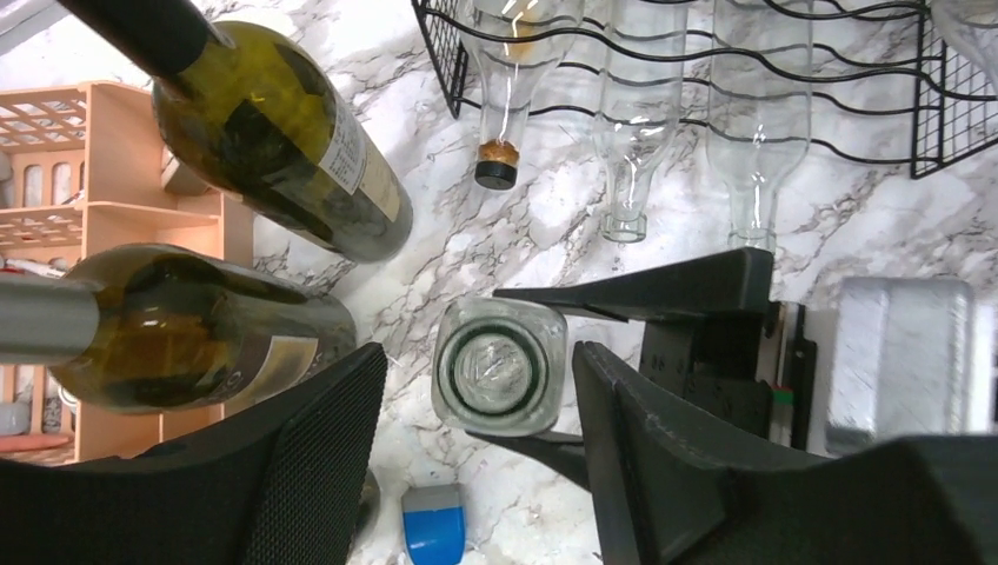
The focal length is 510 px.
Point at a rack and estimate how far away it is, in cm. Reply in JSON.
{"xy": [951, 111], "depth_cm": 40.0}
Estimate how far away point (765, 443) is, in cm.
7.6
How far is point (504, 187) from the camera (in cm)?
35.0
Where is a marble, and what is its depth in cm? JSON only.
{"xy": [867, 223], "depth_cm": 39.2}
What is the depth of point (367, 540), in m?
0.375
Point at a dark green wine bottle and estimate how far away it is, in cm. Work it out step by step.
Location: (261, 128)
Edges: (183, 160), (314, 62)
Span in pixels = sqrt((314 - 183)**2 + (160 - 62)**2) = 164 px
Actual span ~ 6.8 cm
Depth = focal length * actual span / span in pixels = 510 * 6.8 / 164 = 21.1 cm
